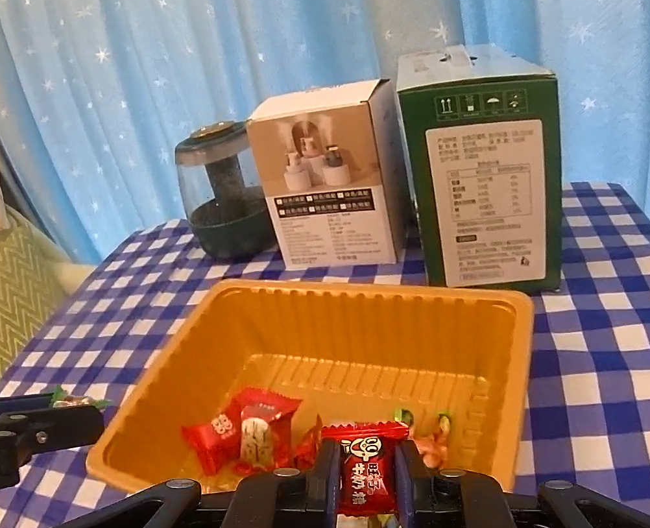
Distance (the red candy at x=364, y=473, the spot at pixel x=543, y=455): 9 inches
Distance (the orange tray at x=160, y=366, the spot at pixel x=418, y=72): 13 inches
Distance (the spot at pixel x=600, y=31, the spot at pixel x=117, y=167): 41 inches
Distance (the spot at pixel x=463, y=462, the spot at pixel x=549, y=302): 7 inches
the spot at pixel x=549, y=302 camera depth: 16 inches
the red candy at x=364, y=473 z-depth: 5 inches
